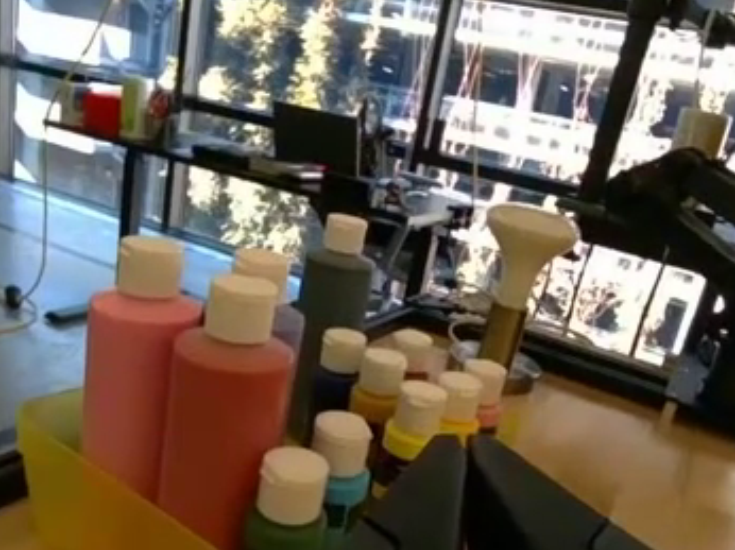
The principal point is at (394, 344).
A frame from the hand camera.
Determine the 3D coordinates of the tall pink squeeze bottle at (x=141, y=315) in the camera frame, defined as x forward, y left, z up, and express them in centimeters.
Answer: [30.2, 11.2, 1.3]
